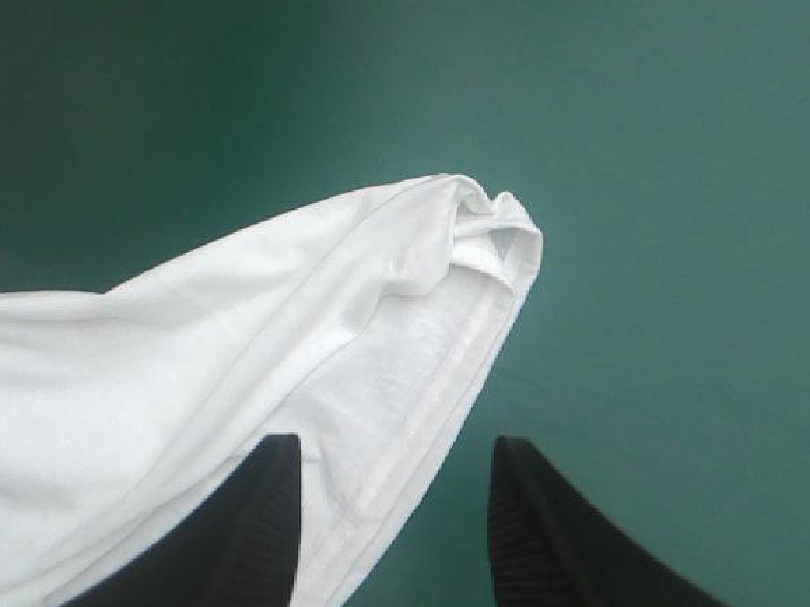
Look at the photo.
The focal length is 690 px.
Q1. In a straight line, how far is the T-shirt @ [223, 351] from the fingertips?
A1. 0.245 meters

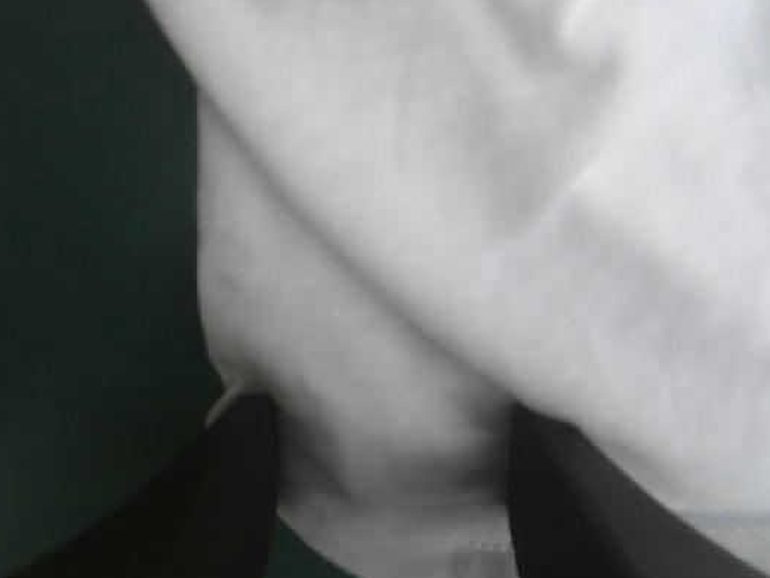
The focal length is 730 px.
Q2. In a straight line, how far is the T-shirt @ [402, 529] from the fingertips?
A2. 0.014 meters

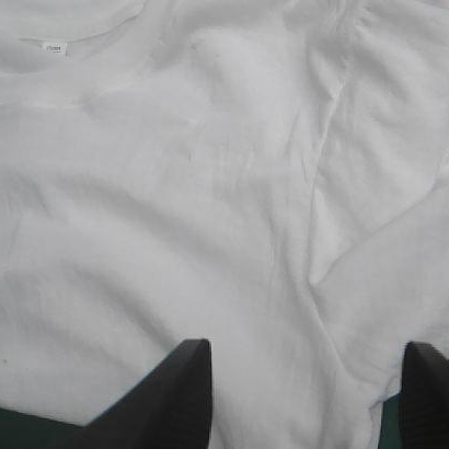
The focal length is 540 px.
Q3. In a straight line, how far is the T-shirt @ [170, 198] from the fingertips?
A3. 0.189 meters

